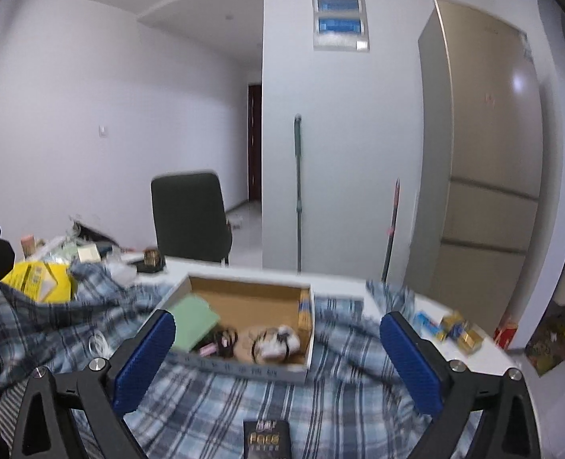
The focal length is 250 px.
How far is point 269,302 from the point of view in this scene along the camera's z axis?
43.7cm

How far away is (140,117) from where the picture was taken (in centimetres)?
182.9

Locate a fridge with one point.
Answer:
(484, 155)

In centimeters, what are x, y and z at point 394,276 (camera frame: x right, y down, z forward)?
(72.4, 29.5, 144.2)

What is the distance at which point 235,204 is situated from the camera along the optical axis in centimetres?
403.9

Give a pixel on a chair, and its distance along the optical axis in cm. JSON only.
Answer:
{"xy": [191, 219], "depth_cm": 116.9}

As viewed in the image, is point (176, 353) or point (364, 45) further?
point (364, 45)

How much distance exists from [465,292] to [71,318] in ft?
4.343

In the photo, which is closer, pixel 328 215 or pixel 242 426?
pixel 242 426

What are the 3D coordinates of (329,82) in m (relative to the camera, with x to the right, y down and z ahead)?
(0.273, -0.852, 1.216)

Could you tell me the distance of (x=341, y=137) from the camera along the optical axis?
4.270 ft

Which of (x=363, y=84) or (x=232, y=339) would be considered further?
(x=363, y=84)

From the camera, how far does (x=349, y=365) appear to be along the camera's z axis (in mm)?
294

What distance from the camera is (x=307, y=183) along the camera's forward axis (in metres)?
1.436

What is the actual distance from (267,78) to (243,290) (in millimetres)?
1350

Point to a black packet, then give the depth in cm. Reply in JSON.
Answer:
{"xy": [268, 448], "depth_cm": 16.6}

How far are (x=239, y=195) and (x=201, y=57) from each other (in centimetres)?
235.6

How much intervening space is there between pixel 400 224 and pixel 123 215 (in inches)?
85.03

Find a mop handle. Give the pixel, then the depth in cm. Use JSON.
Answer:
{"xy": [298, 193], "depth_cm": 145.7}

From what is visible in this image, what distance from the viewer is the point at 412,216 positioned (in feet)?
4.299

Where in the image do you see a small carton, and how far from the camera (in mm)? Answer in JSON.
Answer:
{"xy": [305, 308], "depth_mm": 335}

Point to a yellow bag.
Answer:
[39, 280]

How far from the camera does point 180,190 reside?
1094 millimetres
